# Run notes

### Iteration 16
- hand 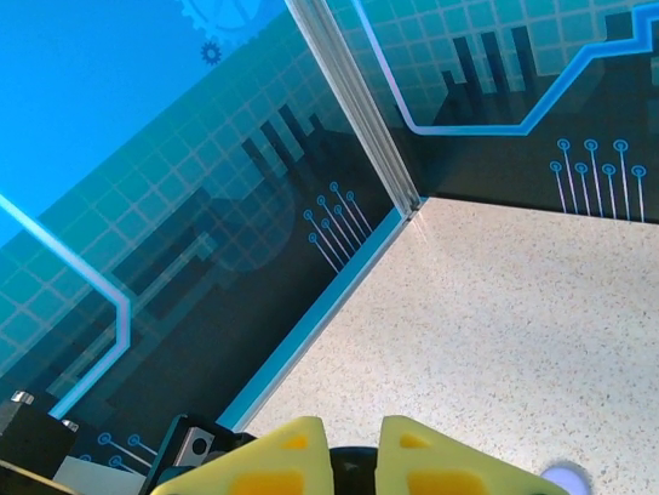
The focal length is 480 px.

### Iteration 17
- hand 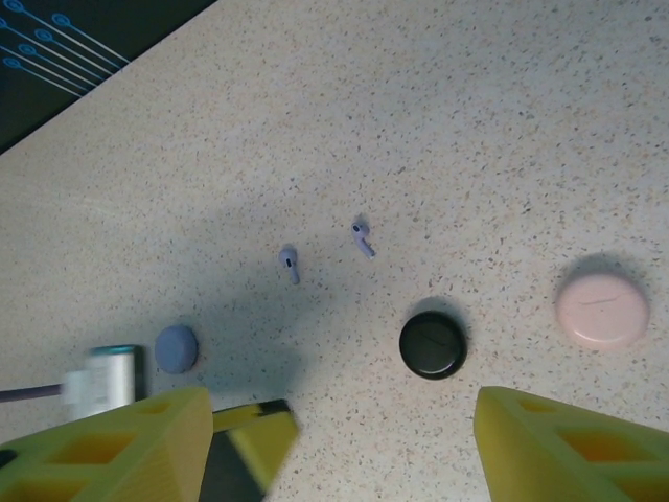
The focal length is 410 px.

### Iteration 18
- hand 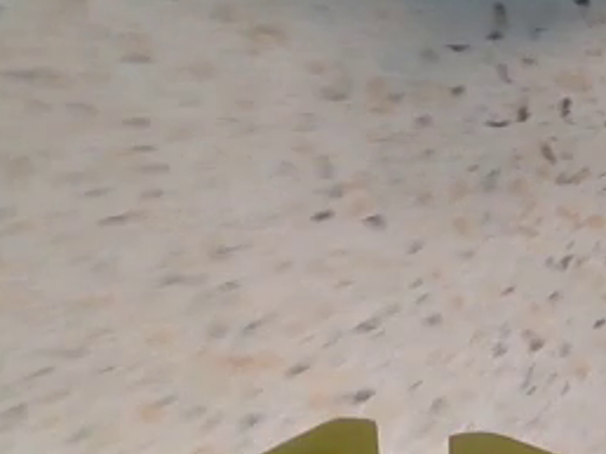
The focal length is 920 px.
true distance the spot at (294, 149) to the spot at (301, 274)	0.8 in
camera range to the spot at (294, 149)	5.8 in
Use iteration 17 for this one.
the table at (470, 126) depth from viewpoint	12.4 in
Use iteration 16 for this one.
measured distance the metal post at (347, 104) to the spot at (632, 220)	19.1 in
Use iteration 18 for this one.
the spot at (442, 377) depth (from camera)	6.1 in
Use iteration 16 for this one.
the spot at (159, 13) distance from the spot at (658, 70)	23.7 in
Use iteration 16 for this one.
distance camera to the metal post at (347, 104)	32.9 in
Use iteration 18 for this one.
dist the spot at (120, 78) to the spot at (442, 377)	2.8 in
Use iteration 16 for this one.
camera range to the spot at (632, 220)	25.7 in
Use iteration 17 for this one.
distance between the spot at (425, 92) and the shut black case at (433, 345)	8.0 in
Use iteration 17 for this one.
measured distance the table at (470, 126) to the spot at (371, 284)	5.8 in
